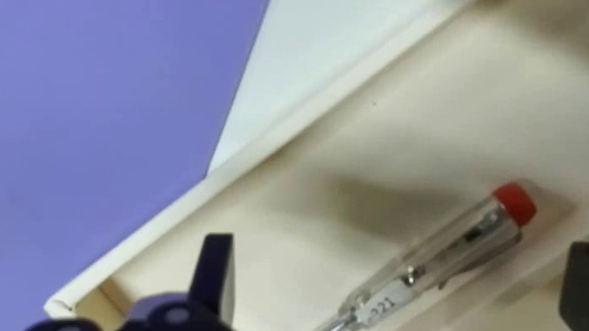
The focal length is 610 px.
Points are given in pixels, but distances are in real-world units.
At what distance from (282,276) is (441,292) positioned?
5.9 centimetres

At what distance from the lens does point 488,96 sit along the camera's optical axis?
214mm

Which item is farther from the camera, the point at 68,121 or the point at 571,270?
the point at 68,121

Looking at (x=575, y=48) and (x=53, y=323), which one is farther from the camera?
(x=575, y=48)

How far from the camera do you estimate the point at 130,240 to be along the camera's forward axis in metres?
0.22

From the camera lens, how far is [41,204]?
0.22 metres

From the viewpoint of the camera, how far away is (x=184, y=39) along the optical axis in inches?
8.39

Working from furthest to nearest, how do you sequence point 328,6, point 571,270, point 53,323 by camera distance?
point 328,6, point 571,270, point 53,323

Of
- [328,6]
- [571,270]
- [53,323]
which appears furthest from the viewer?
[328,6]

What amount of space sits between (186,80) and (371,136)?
67 millimetres

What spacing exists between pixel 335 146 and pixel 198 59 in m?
0.06

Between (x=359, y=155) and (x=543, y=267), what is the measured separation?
78 mm

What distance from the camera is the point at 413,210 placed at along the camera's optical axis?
0.22 m

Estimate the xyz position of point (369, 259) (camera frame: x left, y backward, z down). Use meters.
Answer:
(-0.027, -0.223, 0.034)

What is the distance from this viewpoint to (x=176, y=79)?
0.21m

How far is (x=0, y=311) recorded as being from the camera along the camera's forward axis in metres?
0.23

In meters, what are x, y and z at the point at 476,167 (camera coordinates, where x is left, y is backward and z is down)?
(-0.064, -0.218, 0.001)

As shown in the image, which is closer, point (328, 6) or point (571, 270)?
point (571, 270)

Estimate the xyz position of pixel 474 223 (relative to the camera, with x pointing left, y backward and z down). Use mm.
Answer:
(-64, -220, 21)

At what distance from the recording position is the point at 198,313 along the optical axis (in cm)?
11.5

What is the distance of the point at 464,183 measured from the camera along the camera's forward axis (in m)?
0.22

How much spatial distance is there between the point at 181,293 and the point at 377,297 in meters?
0.11
